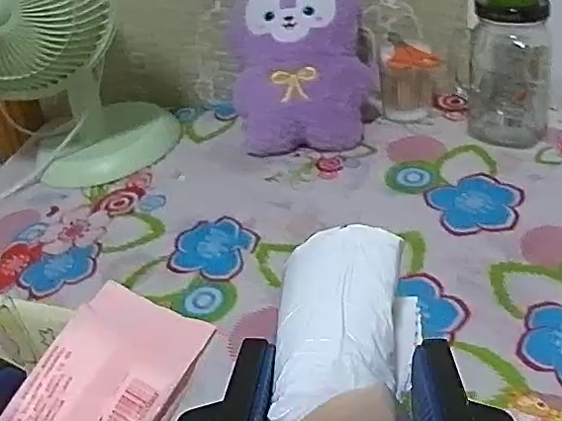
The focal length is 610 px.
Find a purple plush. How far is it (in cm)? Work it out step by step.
Location: (300, 92)
Opposite edges: (233, 52), (356, 44)
Size in pixels = √((356 − 233)² + (52 − 44)²) = 123 px
Real size ≈ 12.4 cm
Distance from the camera = focal length × real size / size in pixels = 610 × 12.4 / 123 = 61.5 cm
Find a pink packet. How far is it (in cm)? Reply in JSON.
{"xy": [113, 373], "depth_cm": 13.7}
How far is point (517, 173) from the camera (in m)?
0.54
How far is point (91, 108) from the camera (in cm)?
61.8
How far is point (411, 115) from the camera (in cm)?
64.8
